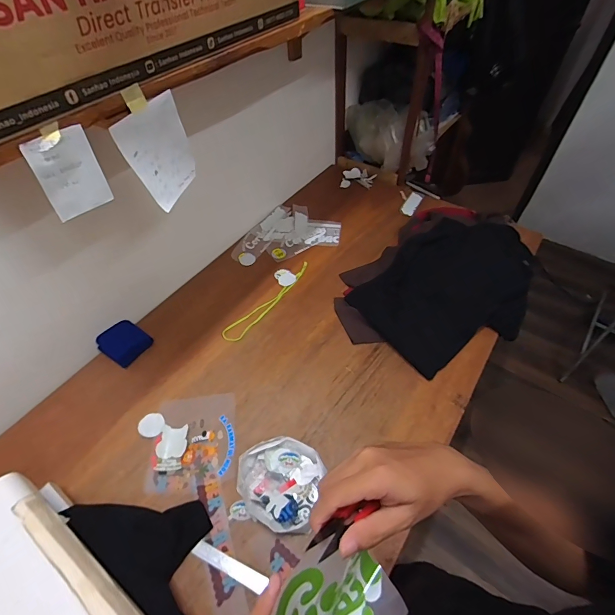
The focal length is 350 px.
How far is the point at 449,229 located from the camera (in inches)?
45.53

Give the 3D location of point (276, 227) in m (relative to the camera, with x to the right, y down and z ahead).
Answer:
(-0.117, -0.301, 1.308)

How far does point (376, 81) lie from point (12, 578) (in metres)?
1.673

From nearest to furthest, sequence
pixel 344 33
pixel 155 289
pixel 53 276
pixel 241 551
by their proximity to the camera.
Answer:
pixel 241 551 → pixel 53 276 → pixel 155 289 → pixel 344 33

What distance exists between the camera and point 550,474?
5.612ft

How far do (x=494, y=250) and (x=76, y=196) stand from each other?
110.3cm

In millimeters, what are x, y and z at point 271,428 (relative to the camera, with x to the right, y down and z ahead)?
(-88, 293, 844)

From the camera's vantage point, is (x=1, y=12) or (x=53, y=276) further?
(x=53, y=276)

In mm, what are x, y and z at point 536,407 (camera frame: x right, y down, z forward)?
(1140, 497, 1737)

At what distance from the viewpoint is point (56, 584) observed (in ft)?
1.735

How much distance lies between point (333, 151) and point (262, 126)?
0.377 meters

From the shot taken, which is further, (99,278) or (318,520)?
(99,278)

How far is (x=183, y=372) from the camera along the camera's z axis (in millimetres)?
957

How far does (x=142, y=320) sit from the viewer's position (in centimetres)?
105.3

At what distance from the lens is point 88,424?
0.877 m

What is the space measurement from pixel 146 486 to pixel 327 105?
56.12 inches

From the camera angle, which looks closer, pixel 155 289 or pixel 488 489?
pixel 488 489

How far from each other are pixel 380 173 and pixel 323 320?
31.15 inches

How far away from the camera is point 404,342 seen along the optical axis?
3.220 feet

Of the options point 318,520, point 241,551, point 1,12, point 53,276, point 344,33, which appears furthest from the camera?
point 344,33

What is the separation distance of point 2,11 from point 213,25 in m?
0.282

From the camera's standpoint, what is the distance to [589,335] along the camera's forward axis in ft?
5.910

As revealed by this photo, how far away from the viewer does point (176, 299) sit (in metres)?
1.116
